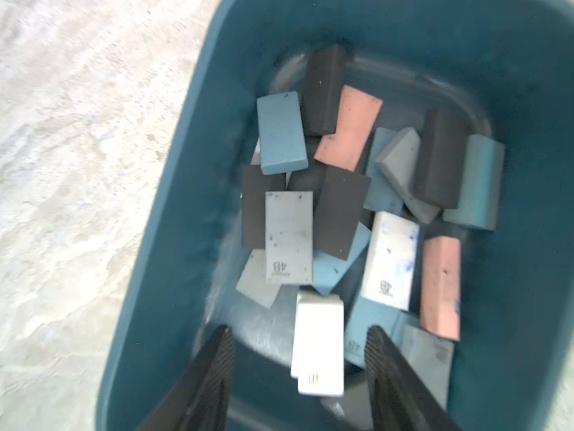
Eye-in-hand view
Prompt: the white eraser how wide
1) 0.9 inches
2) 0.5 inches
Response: 1) 0.9 inches

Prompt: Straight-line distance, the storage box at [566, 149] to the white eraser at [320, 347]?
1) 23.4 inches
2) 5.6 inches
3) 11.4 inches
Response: 2) 5.6 inches

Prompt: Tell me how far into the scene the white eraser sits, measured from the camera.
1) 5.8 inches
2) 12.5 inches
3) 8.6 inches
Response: 1) 5.8 inches

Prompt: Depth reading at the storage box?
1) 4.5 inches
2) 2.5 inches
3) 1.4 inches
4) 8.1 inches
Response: 1) 4.5 inches

